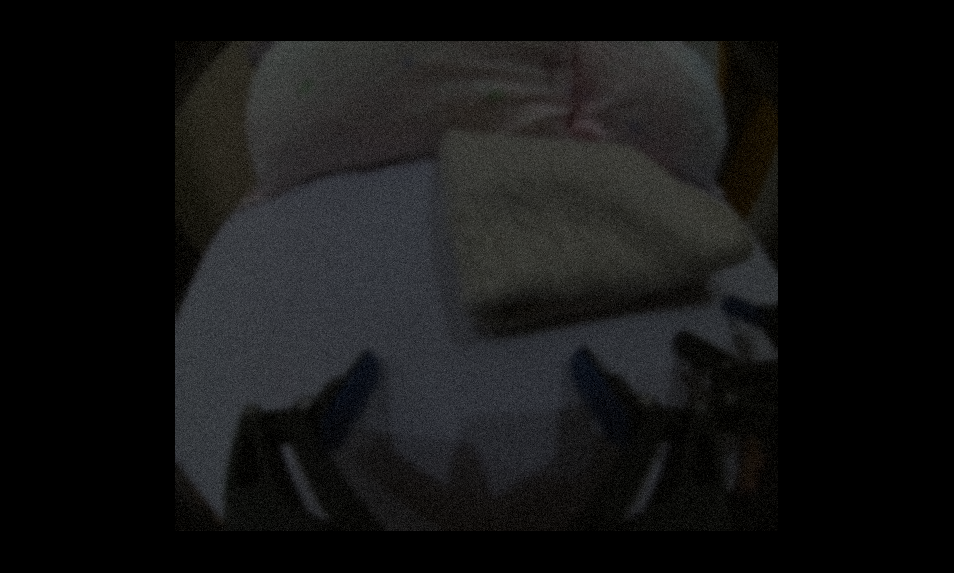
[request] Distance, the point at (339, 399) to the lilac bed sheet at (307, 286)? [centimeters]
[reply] Roughly 12.1 centimetres.
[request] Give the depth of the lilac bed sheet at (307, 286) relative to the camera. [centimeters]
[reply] Roughly 15.2 centimetres.
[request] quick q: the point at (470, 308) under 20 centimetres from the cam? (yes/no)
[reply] Yes.
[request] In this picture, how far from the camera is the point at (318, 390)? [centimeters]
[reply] Roughly 10.7 centimetres.
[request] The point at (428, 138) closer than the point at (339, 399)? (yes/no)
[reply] No.
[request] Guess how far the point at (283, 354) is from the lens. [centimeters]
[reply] Roughly 11.8 centimetres.
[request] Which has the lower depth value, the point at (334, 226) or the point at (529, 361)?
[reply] The point at (529, 361).
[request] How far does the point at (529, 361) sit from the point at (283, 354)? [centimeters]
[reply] Roughly 16.4 centimetres.
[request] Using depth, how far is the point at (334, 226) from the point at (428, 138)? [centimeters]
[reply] Roughly 17.0 centimetres.
